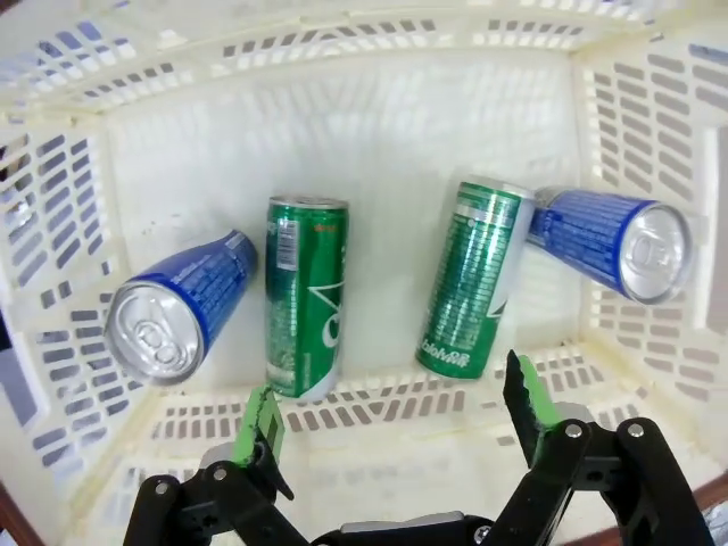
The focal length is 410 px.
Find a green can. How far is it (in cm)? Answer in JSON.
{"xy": [307, 226], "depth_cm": 23.4}
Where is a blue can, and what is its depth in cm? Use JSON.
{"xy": [630, 243], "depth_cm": 16.5}
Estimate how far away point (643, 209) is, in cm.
16.1
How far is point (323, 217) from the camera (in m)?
0.235
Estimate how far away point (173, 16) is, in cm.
12.9
